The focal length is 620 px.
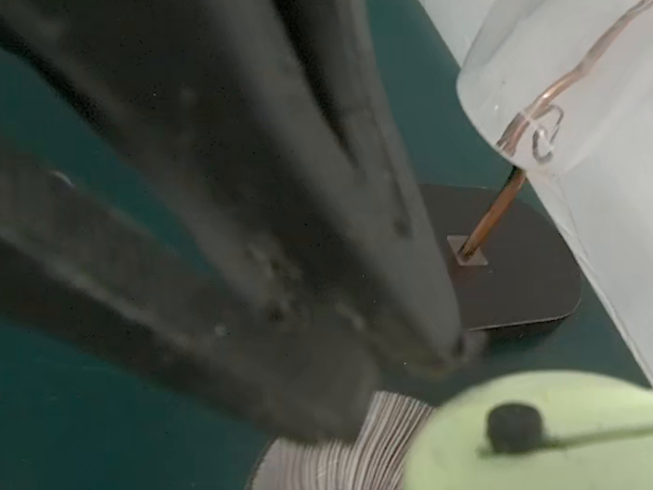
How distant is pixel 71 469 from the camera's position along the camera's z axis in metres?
0.292

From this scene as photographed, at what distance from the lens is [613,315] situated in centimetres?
49.1

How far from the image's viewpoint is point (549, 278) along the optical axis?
0.472m

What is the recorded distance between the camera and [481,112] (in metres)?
0.236

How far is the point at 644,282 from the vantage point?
1.535 ft

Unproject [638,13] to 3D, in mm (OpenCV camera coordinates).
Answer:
(104, -75, 193)

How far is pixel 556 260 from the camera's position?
1.616 ft

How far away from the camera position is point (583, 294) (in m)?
0.483

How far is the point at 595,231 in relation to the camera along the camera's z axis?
1.677 ft

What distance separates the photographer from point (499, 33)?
0.736 feet
